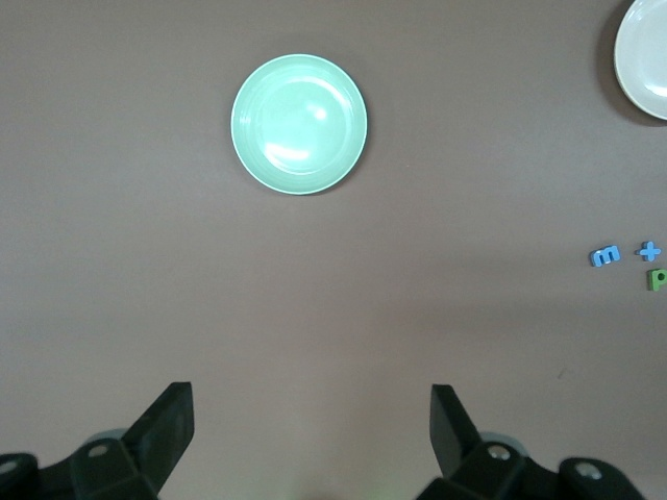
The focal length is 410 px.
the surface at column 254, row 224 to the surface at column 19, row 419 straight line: 54.0 cm
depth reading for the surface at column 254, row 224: 63.3 cm
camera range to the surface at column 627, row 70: 56.8 cm
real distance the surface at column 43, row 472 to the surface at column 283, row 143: 55.5 cm
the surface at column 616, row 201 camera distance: 60.2 cm
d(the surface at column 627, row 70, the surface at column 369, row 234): 43.4 cm
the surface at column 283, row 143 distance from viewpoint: 61.0 cm
